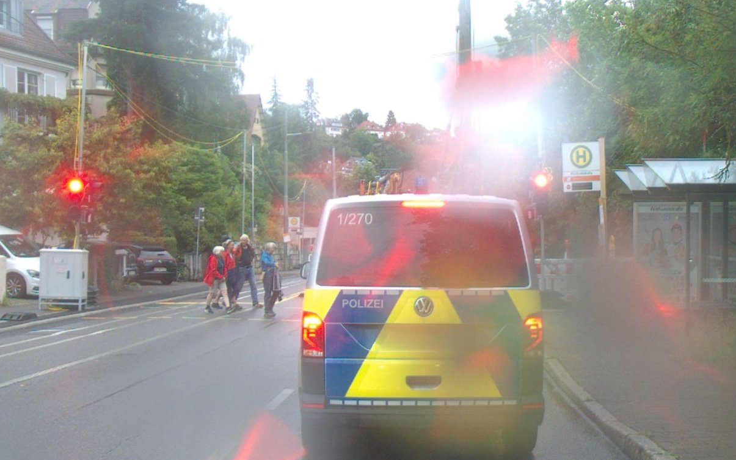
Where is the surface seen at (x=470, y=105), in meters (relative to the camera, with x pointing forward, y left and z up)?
(58.22, -6.05, 7.00)

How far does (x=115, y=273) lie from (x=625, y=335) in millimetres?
19616

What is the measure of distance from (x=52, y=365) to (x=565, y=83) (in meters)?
23.5

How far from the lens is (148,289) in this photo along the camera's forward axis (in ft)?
107

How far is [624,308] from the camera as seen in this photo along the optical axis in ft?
72.3

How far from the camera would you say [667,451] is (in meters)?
6.89

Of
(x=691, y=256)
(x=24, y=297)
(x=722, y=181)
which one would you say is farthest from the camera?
(x=24, y=297)

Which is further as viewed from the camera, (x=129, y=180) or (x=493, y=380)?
(x=129, y=180)

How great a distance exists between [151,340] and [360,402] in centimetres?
1007

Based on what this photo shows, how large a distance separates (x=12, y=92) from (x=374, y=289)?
35.2 m

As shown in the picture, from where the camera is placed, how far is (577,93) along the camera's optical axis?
33941 mm

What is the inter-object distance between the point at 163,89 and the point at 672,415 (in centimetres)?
4042

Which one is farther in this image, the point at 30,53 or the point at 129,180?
the point at 30,53

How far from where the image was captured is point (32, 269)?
26624 millimetres

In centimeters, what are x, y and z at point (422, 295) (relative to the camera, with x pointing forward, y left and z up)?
(696, -39, -44)

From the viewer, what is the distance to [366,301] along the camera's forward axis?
703cm

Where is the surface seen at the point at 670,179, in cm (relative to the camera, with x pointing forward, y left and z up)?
(1450, -448, 70)

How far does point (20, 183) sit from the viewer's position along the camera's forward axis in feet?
95.8

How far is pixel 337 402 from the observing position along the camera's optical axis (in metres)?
7.00

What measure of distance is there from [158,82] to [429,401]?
137 ft

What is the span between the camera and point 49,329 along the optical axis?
18474 millimetres

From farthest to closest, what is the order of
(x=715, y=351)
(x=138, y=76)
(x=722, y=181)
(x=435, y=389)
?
(x=138, y=76), (x=722, y=181), (x=715, y=351), (x=435, y=389)

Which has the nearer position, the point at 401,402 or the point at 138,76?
the point at 401,402
